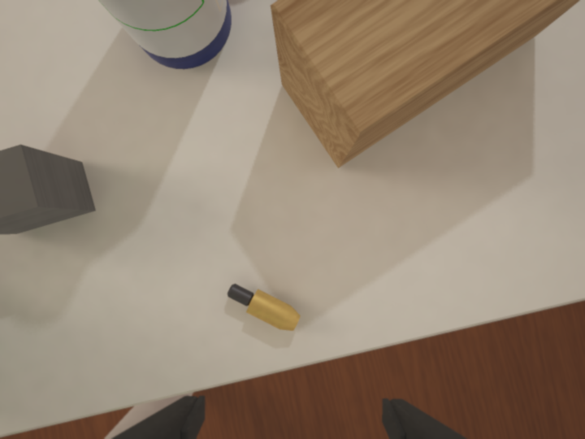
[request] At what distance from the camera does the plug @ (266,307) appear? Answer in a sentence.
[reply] The range from the camera to the plug @ (266,307) is 7.8 inches.
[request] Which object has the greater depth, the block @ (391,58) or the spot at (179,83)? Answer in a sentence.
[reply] Of the block @ (391,58) and the spot at (179,83), the more remote from the camera is the spot at (179,83).
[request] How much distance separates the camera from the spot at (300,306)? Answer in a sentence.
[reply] Looking through the camera, the spot at (300,306) is about 8.3 inches away.
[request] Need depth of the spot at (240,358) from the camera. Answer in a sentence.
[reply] The scene depth at the spot at (240,358) is 8.4 inches.
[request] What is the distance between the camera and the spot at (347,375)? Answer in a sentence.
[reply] The spot at (347,375) is at a depth of 40.8 inches.
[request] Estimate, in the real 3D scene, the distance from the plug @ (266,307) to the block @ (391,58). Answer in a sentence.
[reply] The distance from the plug @ (266,307) to the block @ (391,58) is 5.3 inches.
